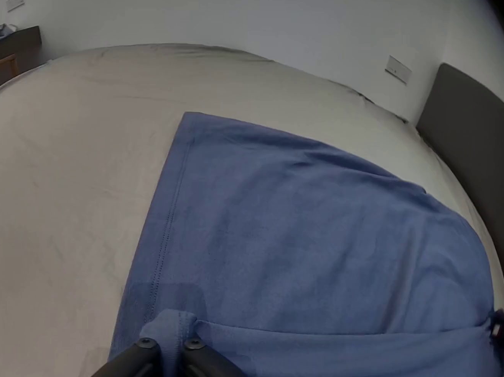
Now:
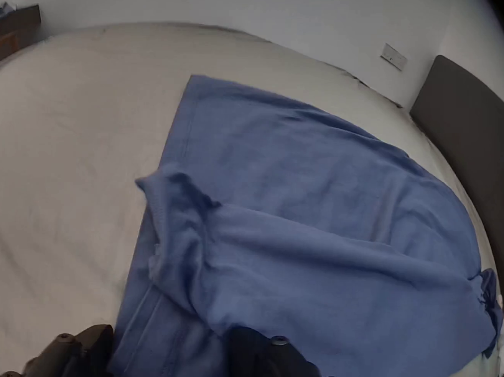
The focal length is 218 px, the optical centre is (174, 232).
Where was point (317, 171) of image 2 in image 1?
[330, 240]
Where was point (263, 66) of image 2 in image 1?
[267, 94]
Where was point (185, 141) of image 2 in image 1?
[169, 214]
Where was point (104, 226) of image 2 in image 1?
[69, 338]
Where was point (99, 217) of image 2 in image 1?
[63, 326]
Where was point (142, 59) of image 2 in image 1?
[134, 91]
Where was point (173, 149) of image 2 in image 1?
[154, 227]
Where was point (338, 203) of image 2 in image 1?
[352, 284]
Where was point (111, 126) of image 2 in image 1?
[85, 191]
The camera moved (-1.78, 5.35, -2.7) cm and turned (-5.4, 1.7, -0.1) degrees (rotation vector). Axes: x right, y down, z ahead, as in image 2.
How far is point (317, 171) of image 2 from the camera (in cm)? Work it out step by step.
In image 1: (330, 240)
Lens distortion: too large to triangulate
Depth ≈ 18.1 cm
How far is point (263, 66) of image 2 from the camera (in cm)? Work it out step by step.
In image 1: (267, 94)
Lens distortion: too large to triangulate
Depth ≈ 37.6 cm
